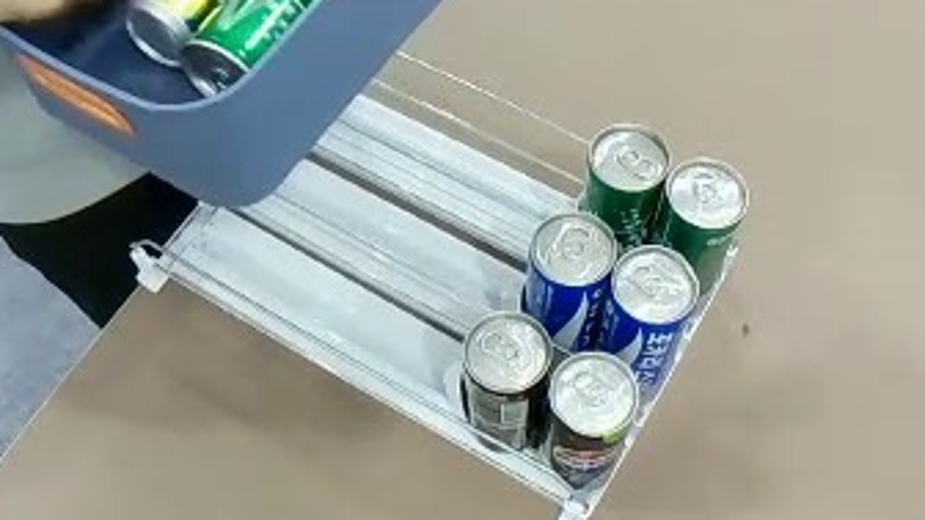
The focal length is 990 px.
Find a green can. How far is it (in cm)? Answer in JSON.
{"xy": [631, 158], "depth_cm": 60.8}
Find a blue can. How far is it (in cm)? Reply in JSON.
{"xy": [653, 293], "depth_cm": 56.6}
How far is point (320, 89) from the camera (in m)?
0.50
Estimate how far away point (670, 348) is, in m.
0.59
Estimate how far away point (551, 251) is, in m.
0.58
